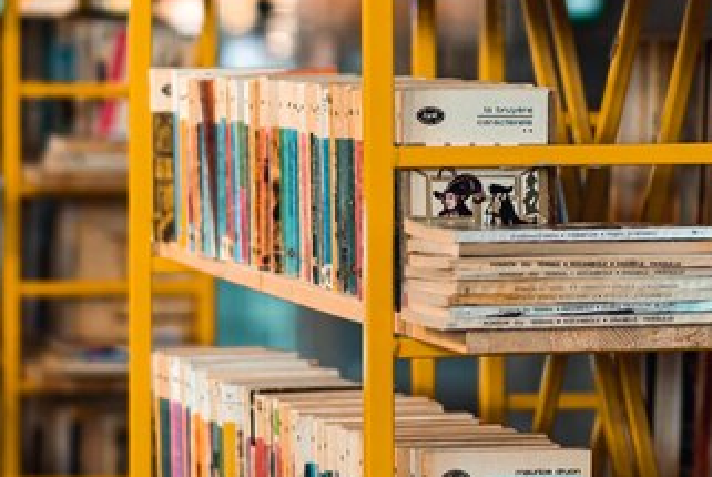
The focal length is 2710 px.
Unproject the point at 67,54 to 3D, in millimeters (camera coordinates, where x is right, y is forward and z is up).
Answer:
(-660, 6201, 422)

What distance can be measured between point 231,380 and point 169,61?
85.5 inches

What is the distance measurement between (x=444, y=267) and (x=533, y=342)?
0.45ft

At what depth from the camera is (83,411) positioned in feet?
20.7

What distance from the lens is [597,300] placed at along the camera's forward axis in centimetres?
314

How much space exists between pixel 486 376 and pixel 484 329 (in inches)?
44.0

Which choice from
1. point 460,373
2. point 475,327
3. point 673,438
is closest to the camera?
point 475,327

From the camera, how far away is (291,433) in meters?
3.70

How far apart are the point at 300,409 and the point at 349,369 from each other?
125 inches

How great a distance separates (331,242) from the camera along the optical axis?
11.4 feet

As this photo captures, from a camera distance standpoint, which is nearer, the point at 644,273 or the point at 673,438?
the point at 644,273

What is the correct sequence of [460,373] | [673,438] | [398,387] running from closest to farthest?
1. [673,438]
2. [398,387]
3. [460,373]

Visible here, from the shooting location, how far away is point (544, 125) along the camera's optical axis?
3.29 m

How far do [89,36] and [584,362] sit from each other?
155cm

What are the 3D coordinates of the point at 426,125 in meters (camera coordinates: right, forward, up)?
(0.09, 3.26, 0.14)

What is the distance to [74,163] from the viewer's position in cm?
595

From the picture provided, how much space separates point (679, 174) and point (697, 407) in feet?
1.18

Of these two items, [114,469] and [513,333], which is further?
[114,469]

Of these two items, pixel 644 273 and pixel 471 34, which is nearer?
pixel 644 273

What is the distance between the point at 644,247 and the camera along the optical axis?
3.15 meters

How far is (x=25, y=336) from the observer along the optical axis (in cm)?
644

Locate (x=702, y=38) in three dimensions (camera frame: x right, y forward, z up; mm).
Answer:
(495, 3894, 286)

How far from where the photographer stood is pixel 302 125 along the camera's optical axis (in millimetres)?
3608
